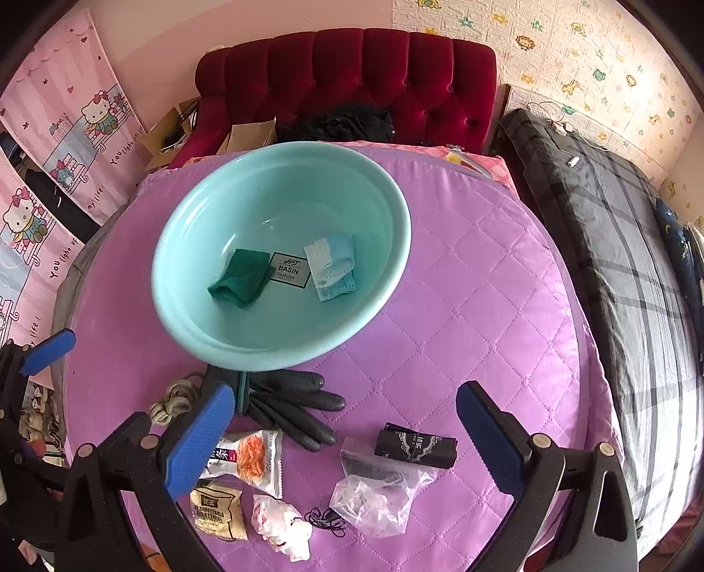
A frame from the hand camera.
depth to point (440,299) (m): 0.298
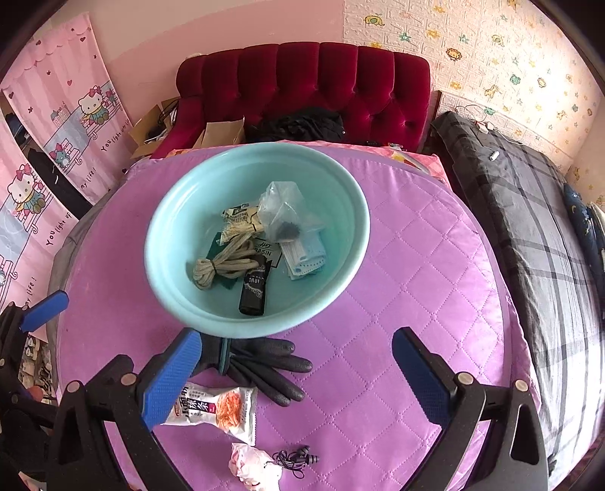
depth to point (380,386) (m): 0.238
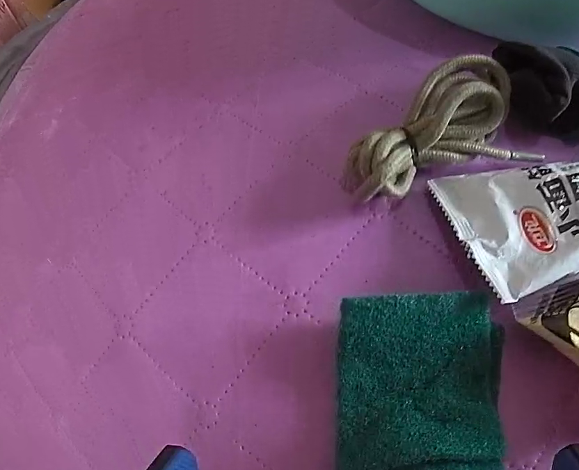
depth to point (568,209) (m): 0.158
